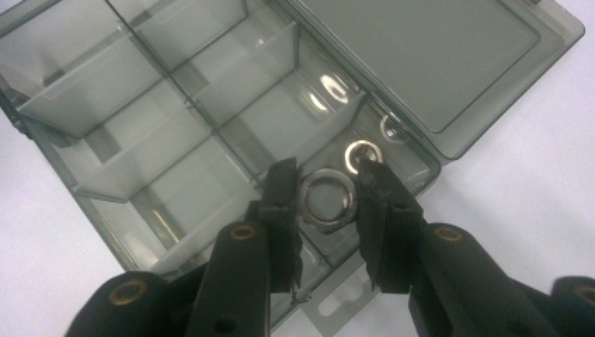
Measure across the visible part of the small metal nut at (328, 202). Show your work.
Real span ≈ 2.0 cm
Edges: (328, 169), (328, 233)
Span in the image = 233 - 169 = 64 px
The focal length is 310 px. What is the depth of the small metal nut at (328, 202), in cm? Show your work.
Depth = focal length × real span / span in the image = 310 × 2.0 / 64 = 9.7 cm
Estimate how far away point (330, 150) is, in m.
0.17
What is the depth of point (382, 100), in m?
0.14
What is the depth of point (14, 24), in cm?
15.3
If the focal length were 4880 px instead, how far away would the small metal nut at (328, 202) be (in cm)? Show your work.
Depth = focal length × real span / span in the image = 4880 × 2.0 / 64 = 152.5 cm
